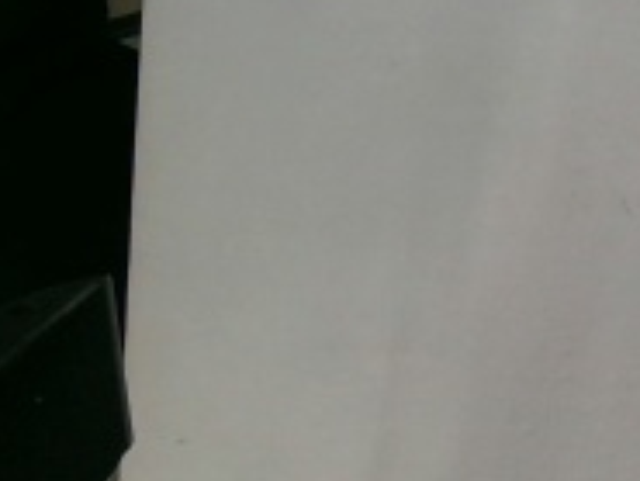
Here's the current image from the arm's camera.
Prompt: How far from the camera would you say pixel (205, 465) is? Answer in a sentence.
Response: Pixel (205, 465) appears at a camera distance of 24.9cm.

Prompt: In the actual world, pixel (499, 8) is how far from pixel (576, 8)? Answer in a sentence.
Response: Measured in 3D, the distance from pixel (499, 8) to pixel (576, 8) is 2.3cm.

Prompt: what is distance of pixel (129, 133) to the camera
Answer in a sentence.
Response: The range from the camera to pixel (129, 133) is 36.5cm.

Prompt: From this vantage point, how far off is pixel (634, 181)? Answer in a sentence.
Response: Along the camera's viewing axis, pixel (634, 181) is 22.1cm out.

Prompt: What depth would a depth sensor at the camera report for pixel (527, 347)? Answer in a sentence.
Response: Pixel (527, 347) is at a depth of 23.1cm.

